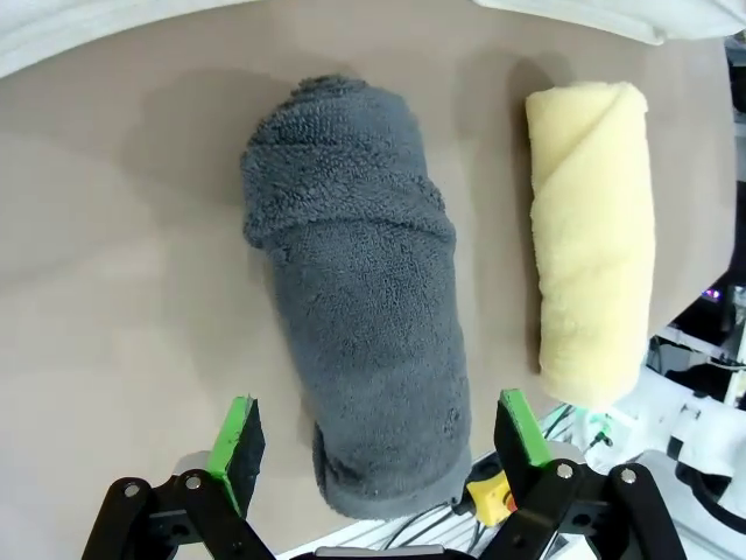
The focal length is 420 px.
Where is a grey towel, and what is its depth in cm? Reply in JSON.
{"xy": [347, 221], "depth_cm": 13.5}
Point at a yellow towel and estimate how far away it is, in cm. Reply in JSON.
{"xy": [591, 212], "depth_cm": 21.7}
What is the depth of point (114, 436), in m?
0.177
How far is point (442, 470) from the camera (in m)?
0.183
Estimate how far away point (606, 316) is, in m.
0.232
